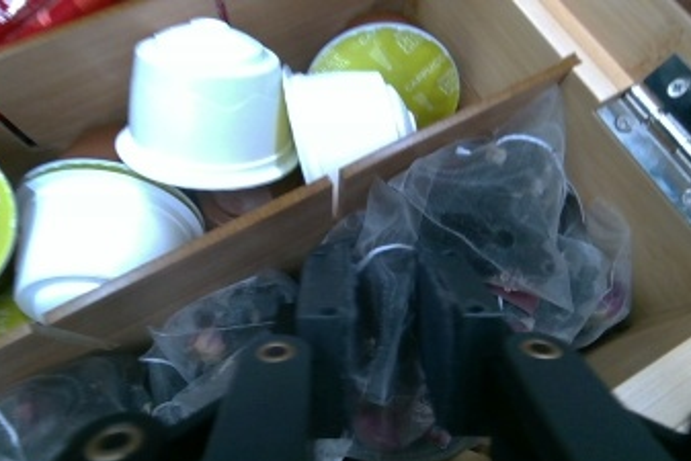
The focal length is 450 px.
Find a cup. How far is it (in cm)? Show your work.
Location: (206, 138)
Opposite edges: (130, 104), (283, 104)
Size in the image = 283 - 130 = 153 px
Real size: about 4.0 cm
Distance = focal length * real size / size in the image = 450 * 4.0 / 153 = 11.8 cm
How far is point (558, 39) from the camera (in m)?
0.116
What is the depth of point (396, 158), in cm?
9.6
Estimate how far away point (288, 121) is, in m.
0.124
